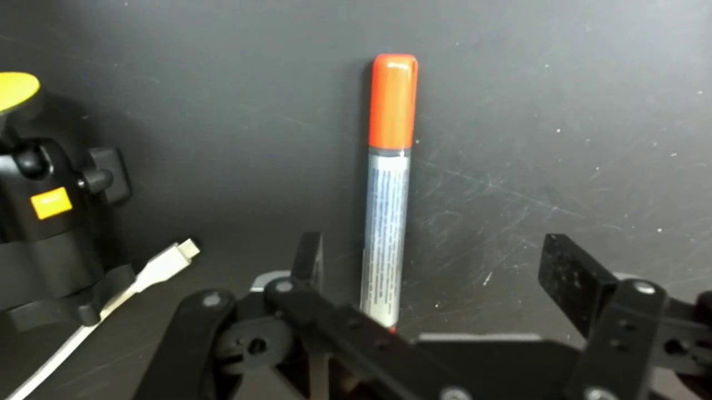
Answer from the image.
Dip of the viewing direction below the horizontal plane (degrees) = 70
